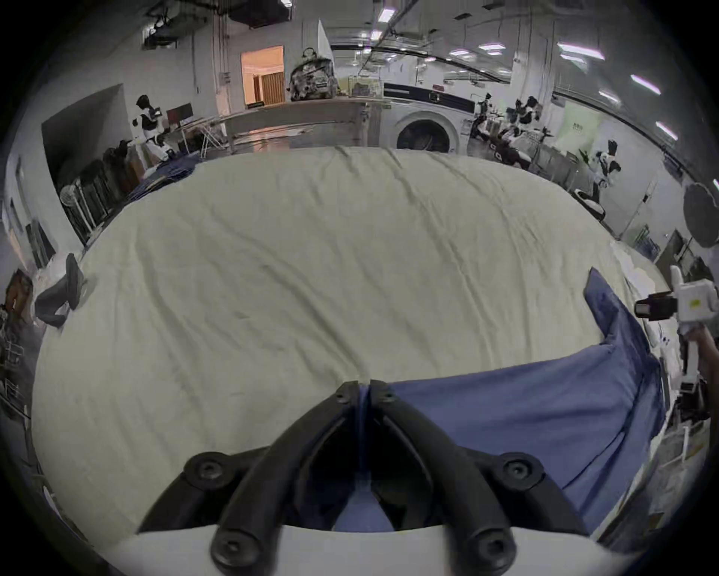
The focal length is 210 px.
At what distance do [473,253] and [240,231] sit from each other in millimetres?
359

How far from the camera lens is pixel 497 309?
229 millimetres

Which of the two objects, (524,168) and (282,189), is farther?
(524,168)

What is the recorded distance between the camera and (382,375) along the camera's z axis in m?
0.179

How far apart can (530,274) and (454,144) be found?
4.120 feet

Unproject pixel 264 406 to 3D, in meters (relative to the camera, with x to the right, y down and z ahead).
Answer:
(-0.081, 0.101, 0.153)

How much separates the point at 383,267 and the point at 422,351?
0.368 ft

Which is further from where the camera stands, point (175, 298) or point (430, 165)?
point (430, 165)

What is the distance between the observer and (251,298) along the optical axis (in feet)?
0.716

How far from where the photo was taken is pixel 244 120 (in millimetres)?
756

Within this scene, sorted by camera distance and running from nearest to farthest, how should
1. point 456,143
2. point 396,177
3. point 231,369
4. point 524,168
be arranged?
1. point 231,369
2. point 396,177
3. point 456,143
4. point 524,168

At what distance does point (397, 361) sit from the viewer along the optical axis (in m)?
0.188

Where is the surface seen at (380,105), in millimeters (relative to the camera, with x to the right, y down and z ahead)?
(114, -1004, 886)

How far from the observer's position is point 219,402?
14.8cm

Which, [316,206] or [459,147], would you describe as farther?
[459,147]

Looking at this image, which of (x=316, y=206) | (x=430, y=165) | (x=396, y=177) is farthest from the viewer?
(x=430, y=165)

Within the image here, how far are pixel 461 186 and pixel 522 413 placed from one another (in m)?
0.490

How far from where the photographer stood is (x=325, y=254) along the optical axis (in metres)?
0.268

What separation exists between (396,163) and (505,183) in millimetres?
357

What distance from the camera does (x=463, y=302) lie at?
23.3cm

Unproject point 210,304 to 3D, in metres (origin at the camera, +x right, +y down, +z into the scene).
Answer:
(-0.173, 0.018, 0.208)

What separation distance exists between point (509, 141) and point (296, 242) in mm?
4710

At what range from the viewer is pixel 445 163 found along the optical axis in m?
0.563
